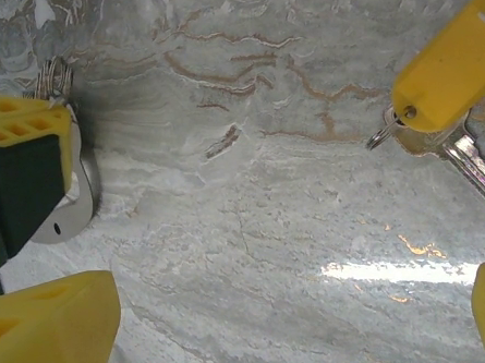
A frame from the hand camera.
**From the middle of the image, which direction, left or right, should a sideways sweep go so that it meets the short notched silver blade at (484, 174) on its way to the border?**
Right.

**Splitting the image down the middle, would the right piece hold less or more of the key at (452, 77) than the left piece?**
More.

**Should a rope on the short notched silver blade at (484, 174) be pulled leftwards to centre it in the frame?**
Yes.

